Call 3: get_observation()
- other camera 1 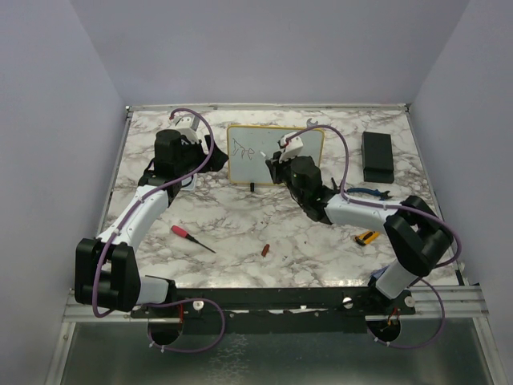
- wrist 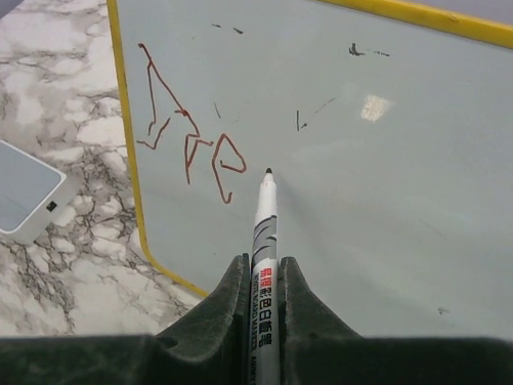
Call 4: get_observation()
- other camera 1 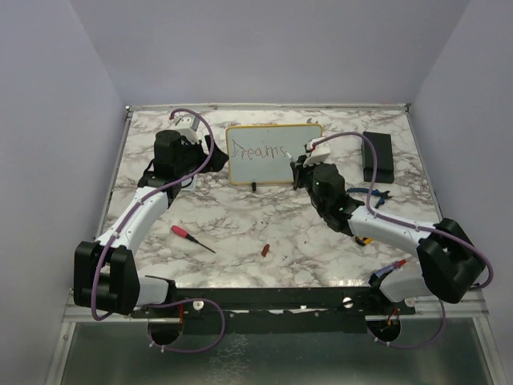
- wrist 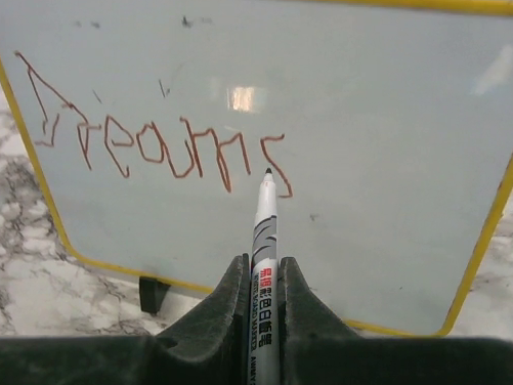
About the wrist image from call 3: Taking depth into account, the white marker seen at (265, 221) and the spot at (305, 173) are 4 cm apart.
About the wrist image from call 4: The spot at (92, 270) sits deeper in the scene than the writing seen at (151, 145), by 10 cm.
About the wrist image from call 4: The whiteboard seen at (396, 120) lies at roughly 18 cm from the camera.
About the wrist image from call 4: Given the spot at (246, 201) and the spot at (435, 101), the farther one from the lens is the spot at (246, 201).
